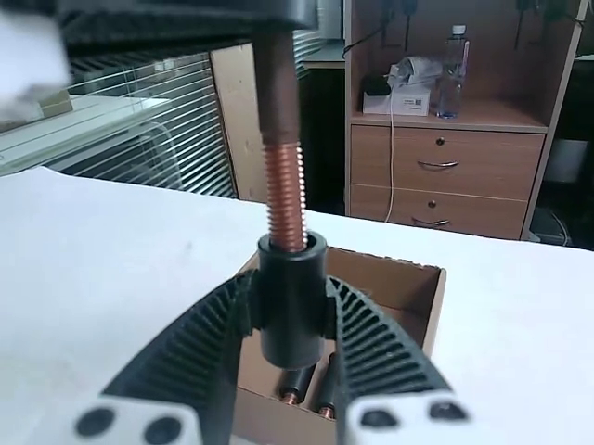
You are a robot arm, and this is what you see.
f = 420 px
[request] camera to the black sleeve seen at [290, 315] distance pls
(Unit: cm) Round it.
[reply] 13 centimetres.
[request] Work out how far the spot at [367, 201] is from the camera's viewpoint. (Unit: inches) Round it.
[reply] 66 inches.
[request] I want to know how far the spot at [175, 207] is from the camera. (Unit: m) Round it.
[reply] 0.58 metres.
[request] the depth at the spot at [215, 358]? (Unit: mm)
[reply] 95 millimetres.
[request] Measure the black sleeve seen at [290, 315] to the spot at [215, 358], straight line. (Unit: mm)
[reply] 36 millimetres.
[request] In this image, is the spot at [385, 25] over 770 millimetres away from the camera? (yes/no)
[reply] Yes.
